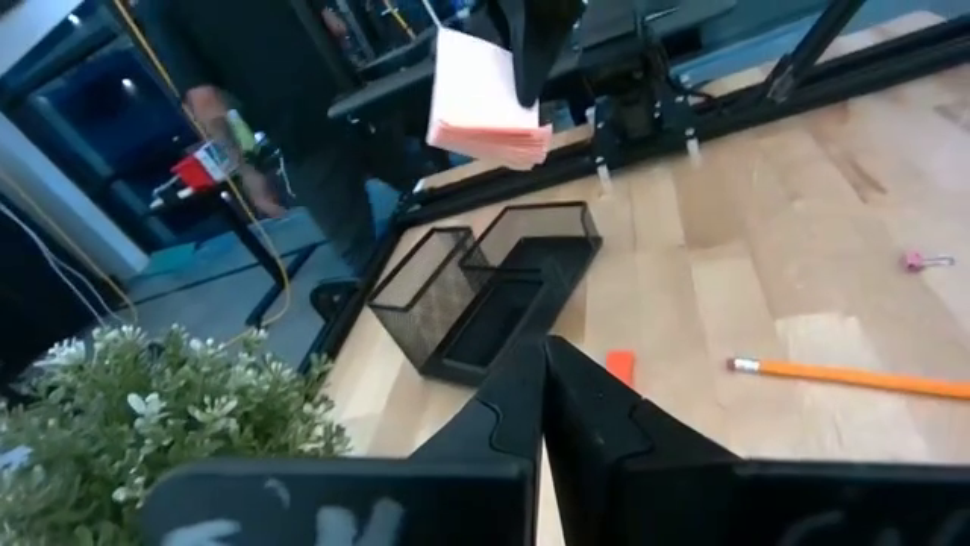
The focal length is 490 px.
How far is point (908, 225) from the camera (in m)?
0.366
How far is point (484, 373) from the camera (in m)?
0.385
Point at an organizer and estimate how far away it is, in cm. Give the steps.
Location: (473, 294)
Edge pixels: (400, 346), (587, 209)
Size in the image = sqrt((587 - 400)^2 + (346 - 209)^2) = 232 px
Actual size ≈ 22.5 cm
Depth = focal length * actual size / size in the image = 490 * 22.5 / 232 = 47.5 cm
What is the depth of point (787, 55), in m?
0.525
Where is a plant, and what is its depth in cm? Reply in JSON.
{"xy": [149, 407], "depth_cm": 22.4}
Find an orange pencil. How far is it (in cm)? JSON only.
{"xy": [843, 373], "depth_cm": 29.7}
